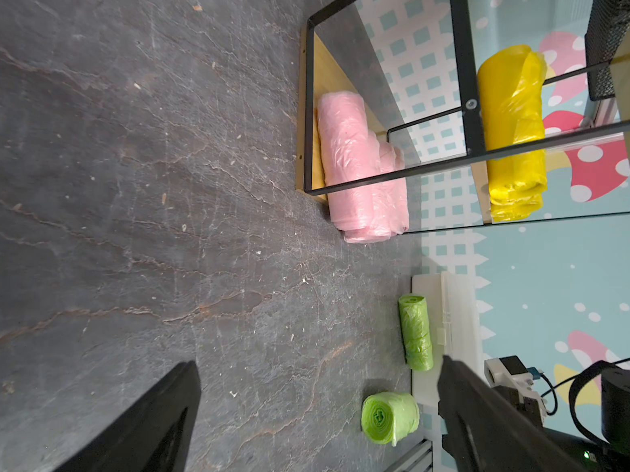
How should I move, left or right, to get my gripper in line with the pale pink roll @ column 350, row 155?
right
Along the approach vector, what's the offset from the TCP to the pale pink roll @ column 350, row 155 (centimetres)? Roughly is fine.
24 centimetres
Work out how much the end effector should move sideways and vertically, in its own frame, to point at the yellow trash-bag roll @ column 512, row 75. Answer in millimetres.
185 millimetres right, 93 millimetres up
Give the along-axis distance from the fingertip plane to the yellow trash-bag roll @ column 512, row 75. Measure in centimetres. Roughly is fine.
22 centimetres
